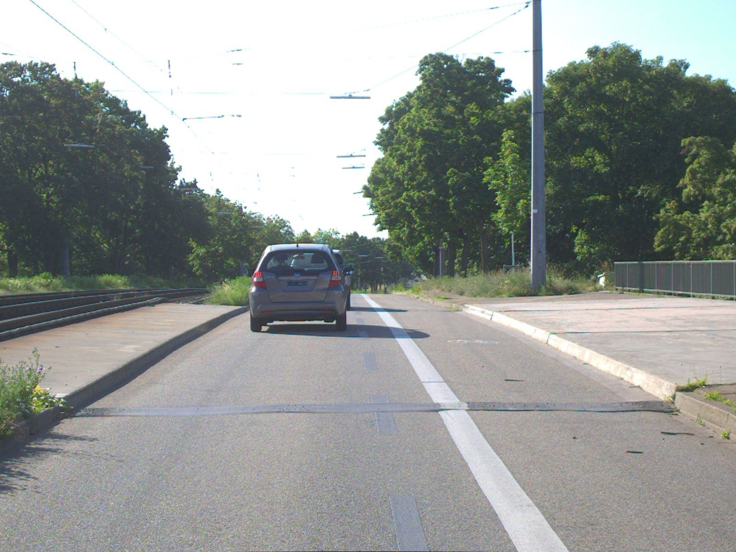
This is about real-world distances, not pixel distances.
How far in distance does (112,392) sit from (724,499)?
25.4 feet

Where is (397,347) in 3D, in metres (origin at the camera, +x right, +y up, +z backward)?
(0.42, -1.02, -22.44)

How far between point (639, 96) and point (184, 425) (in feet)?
168

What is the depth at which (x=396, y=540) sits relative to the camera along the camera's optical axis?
816cm

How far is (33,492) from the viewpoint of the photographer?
9.59m

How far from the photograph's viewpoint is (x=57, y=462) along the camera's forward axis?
10.8m

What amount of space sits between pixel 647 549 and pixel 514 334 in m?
18.4

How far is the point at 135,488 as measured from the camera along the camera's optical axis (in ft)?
32.0

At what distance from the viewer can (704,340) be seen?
21.4 metres

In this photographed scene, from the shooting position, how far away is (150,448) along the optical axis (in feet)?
37.9

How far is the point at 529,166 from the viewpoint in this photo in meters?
58.9

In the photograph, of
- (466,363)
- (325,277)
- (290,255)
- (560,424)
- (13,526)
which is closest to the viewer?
(13,526)

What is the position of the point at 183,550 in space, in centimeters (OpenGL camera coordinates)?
(-92, -136, -787)

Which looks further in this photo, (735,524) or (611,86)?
(611,86)

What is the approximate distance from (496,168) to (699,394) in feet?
177

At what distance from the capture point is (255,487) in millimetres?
9719

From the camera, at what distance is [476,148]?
68.4m

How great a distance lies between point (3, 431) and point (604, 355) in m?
10.2

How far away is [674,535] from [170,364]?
11.5 metres

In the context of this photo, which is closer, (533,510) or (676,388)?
(533,510)

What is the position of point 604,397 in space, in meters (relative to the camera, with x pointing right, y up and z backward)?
(2.33, -1.19, -15.57)

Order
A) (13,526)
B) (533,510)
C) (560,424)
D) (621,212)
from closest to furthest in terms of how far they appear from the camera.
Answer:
1. (13,526)
2. (533,510)
3. (560,424)
4. (621,212)

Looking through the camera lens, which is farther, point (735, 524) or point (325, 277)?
point (325, 277)
